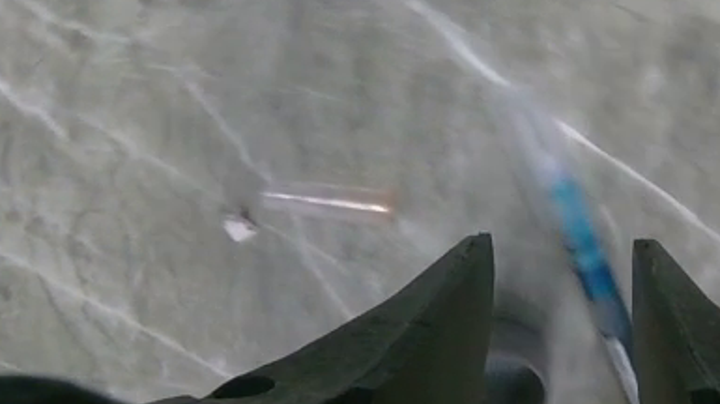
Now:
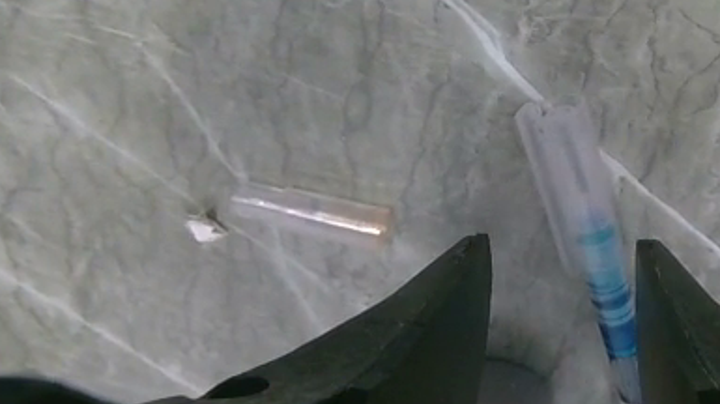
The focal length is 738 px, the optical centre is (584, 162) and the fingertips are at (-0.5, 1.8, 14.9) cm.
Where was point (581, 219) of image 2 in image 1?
[548, 180]
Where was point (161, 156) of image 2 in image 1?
[202, 168]
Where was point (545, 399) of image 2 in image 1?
[540, 350]
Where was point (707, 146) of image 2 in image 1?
[642, 106]
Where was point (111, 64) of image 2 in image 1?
[158, 95]
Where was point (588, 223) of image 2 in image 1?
[554, 182]
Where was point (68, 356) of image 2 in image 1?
[128, 362]
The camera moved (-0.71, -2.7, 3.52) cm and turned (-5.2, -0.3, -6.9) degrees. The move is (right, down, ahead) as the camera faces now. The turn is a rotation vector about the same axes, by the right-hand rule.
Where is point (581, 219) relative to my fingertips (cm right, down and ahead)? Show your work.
Same point in image 1: (548, 180)
Lens distortion: small
Without the rotation = (548, 180) rotated by (5.2, 0.3, 6.9) degrees = (554, 109)
Disparity in y = 109 - 219 = -110 px
Pixels from centre = 109 - 162 = -53 px
Depth = (focal length · move down - pixels from centre · move ahead) / disparity = (738 · (-2.7) - (-53) · 3.52) / (-110) = (-1992.6 - (-186.56)) / (-110) = -1806.04 / (-110) = 16.4 cm
Right of the camera = (x - centre x) · depth / focal length = (581 - 584) · 16.4 / 738 = -0.1 cm
Down from the camera = (y - centre y) · depth / focal length = (219 - 162) · 16.4 / 738 = 1.3 cm
Offset = (right, down, depth) - fingertips = (-0.1, 1.3, 16.4) - (-0.5, 1.8, 14.9) = (0.4, -0.5, 1.5) cm
Would the fingertips close on that exact spot? maybe
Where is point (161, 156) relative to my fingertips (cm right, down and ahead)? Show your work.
Same point in image 1: (202, 168)
Lens distortion: small
Without the rotation = (202, 168) rotated by (5.2, 0.3, 6.9) degrees = (211, 55)
Disparity in y = 55 - 156 = -101 px
Pixels from centre = 55 - 162 = -107 px
Depth = (focal length · move down - pixels from centre · move ahead) / disparity = (738 · (-2.7) - (-107) · 3.52) / (-101) = (-1992.6 - (-376.64)) / (-101) = -1615.96 / (-101) = 16.0 cm
Right of the camera = (x - centre x) · depth / focal length = (161 - 584) · 16.0 / 738 = -9.2 cm
Down from the camera = (y - centre y) · depth / focal length = (156 - 162) · 16.0 / 738 = -0.1 cm
Offset = (right, down, depth) - fingertips = (-9.2, -0.1, 16.0) - (-0.5, 1.8, 14.9) = (-8.7, -1.9, 1.1) cm
Would the fingertips close on that exact spot? no
